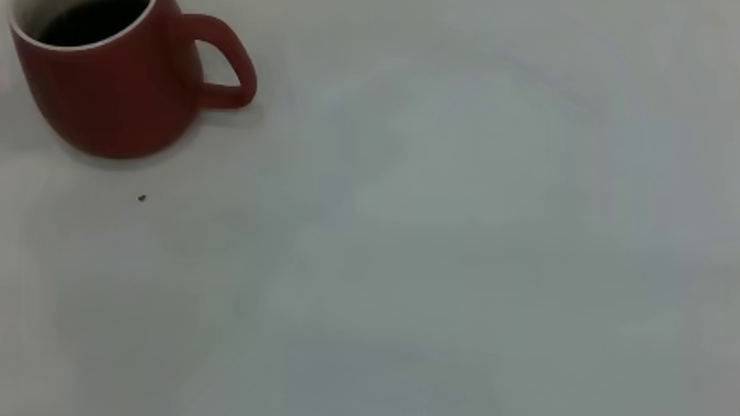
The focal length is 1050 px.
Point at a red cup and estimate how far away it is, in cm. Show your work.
Position in the image: (109, 63)
Opposite edges: (32, 93), (184, 12)
Span in pixels = sqrt((184 - 32)^2 + (93 - 12)^2) = 172 px
Real span: about 9.3 cm
Depth = focal length * real span / span in pixels = 1050 * 9.3 / 172 = 56.8 cm
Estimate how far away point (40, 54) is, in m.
0.530
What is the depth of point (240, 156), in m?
0.606
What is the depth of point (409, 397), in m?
0.525
